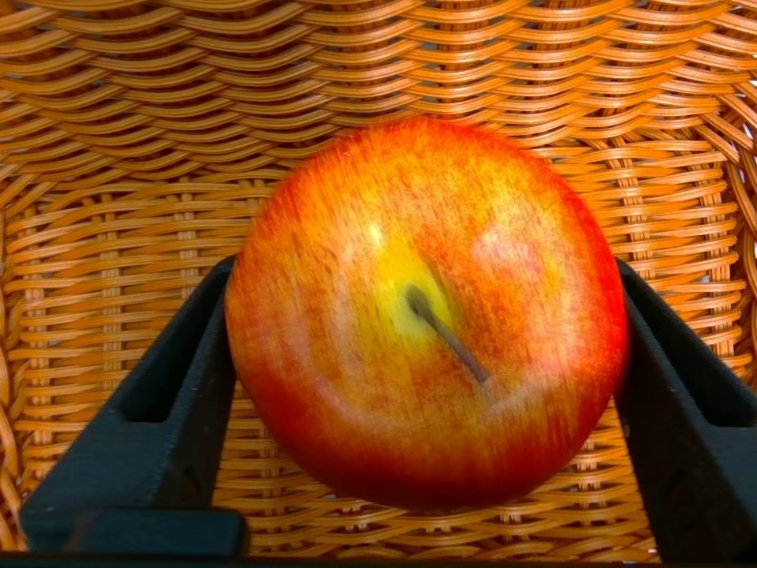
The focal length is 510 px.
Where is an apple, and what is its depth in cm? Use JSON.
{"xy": [425, 314], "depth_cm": 7.5}
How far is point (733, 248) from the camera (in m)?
0.16
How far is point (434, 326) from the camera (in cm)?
7.5
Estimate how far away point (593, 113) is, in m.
0.15
